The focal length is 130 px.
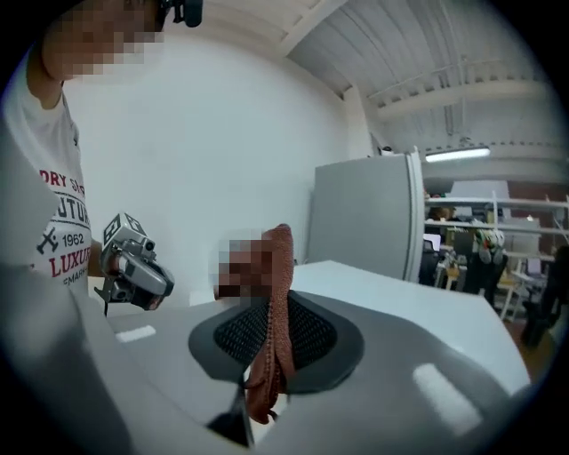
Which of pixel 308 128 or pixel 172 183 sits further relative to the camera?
pixel 308 128

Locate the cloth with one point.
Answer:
(271, 302)

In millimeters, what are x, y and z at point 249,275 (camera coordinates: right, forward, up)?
(-28, 106, -43)

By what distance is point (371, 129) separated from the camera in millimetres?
1117

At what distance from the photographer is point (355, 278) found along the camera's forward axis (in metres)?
0.282

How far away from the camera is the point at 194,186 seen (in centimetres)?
55.1

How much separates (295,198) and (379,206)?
0.496 m

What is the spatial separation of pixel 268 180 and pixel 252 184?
0.097m

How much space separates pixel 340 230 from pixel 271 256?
62.2 cm

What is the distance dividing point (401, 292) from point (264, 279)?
276 millimetres

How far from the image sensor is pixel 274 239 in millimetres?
113

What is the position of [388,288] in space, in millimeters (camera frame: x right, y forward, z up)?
(216, 220, -131)

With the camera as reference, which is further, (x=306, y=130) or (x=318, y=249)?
(x=306, y=130)

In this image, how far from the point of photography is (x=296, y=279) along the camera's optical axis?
270 millimetres

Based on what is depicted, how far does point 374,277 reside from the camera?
28.2cm

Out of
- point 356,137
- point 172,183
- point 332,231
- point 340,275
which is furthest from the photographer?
point 356,137

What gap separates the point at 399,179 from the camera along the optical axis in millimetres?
468

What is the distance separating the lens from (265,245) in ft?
0.366
